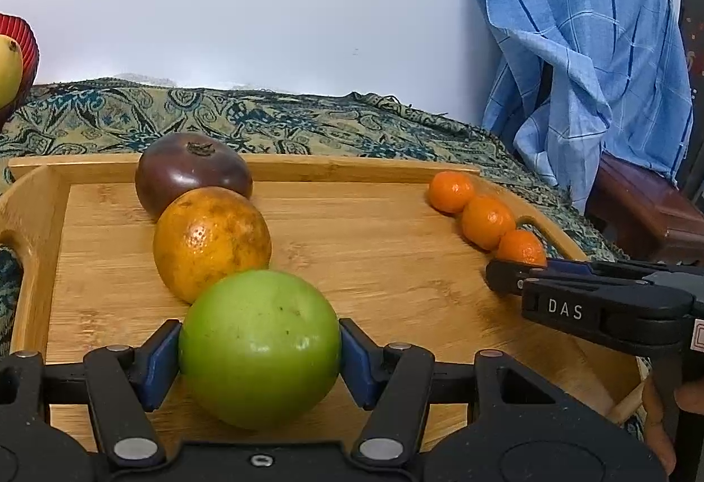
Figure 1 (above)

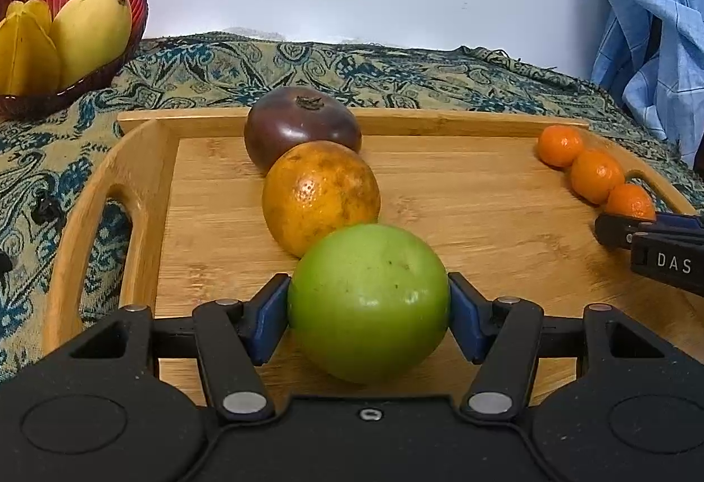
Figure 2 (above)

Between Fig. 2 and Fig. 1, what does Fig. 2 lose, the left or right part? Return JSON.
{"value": "right"}
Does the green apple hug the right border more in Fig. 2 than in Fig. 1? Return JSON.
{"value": "yes"}
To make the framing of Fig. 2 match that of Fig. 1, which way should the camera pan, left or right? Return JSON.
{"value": "right"}
